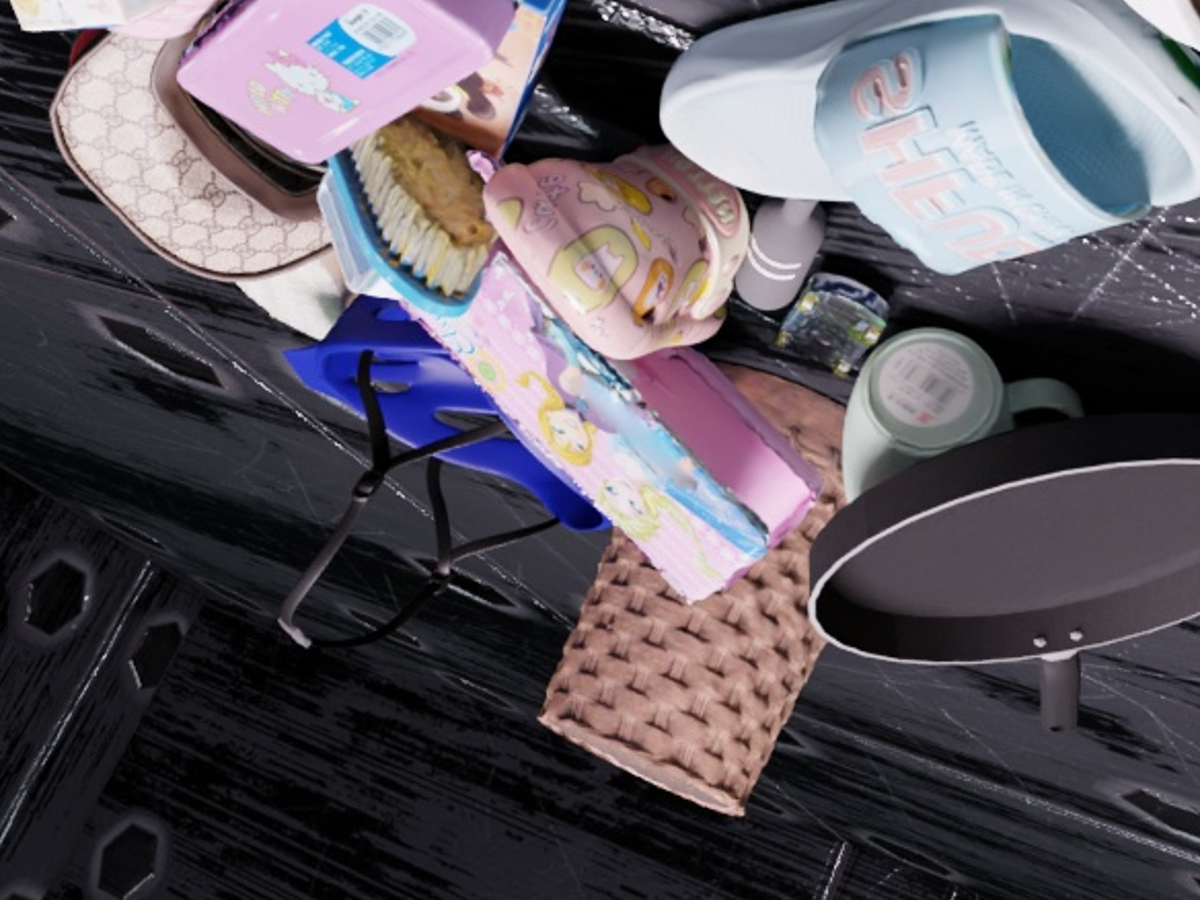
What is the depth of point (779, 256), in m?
0.782
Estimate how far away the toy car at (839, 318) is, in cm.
85.9
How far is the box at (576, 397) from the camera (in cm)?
86.3
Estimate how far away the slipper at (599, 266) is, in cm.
79.8
